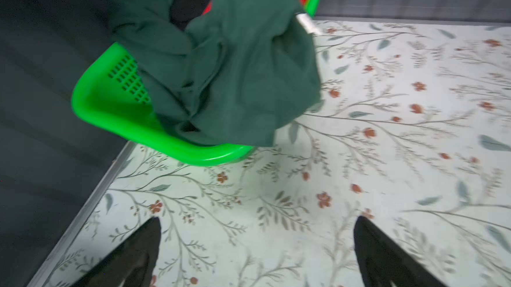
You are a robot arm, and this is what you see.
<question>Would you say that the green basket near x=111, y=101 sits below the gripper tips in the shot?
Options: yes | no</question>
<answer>no</answer>
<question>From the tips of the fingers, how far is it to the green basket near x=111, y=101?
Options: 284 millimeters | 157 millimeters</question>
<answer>284 millimeters</answer>
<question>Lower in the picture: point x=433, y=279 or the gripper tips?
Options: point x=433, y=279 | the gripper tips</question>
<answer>point x=433, y=279</answer>
